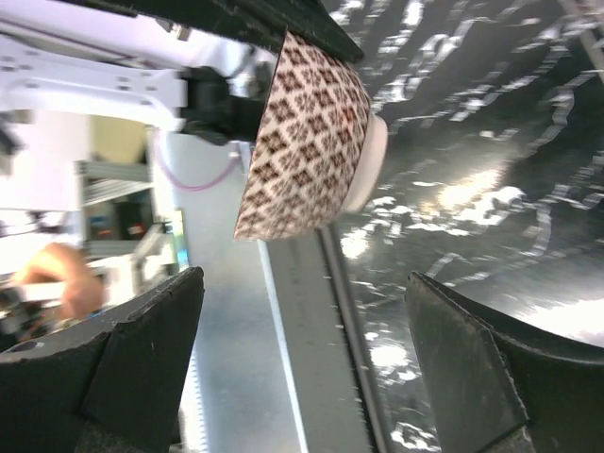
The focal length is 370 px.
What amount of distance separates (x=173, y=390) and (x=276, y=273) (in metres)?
0.430

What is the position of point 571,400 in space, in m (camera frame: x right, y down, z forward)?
(0.041, 0.026, 0.056)

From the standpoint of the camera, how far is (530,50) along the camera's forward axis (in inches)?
11.49

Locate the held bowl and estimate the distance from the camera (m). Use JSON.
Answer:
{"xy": [307, 132], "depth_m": 0.152}

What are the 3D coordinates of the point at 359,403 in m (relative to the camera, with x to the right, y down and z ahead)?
(0.062, 0.200, 0.425)

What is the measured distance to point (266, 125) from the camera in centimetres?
14.6

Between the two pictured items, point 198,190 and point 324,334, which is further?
point 198,190

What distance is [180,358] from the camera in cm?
12.5

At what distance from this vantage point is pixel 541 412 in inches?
2.51

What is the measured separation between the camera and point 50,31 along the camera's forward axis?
2.011ft

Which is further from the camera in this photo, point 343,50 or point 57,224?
point 57,224

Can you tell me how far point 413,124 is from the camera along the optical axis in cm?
37.5

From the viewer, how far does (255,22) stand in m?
0.157

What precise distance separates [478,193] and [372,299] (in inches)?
6.37

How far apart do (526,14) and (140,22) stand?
666 mm

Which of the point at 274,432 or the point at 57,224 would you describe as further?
the point at 57,224

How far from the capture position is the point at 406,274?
1.248ft

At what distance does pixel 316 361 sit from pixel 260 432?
0.669ft
